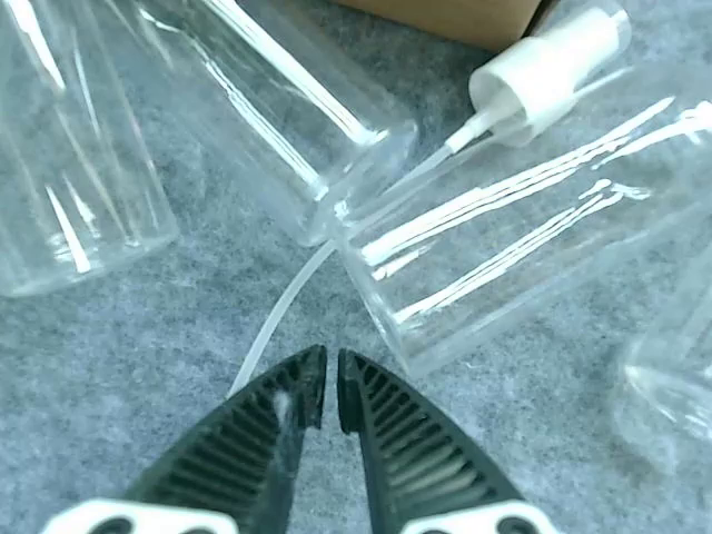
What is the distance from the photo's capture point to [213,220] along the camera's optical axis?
13.8 centimetres

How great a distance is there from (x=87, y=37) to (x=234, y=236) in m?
0.074

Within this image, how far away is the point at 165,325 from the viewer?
0.134 meters

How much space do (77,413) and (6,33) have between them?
111 millimetres

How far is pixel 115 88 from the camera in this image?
0.470 ft

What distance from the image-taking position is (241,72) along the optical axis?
0.474 feet

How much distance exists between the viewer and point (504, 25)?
5.22 inches

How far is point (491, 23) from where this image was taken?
0.133 meters

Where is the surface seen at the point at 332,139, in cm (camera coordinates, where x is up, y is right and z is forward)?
(3.6, -1.0, 14.2)

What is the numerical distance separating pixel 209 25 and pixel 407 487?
5.30 inches

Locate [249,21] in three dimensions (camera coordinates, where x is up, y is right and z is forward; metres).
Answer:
(0.071, -0.035, 0.146)

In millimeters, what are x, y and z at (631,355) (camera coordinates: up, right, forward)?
(-24, 70, 135)

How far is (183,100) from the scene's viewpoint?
14.3 centimetres

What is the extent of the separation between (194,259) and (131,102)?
49 millimetres

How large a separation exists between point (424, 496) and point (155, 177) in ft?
0.358

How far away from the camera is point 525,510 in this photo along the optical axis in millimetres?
75

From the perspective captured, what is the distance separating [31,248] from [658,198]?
173 mm

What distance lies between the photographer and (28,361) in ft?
0.435
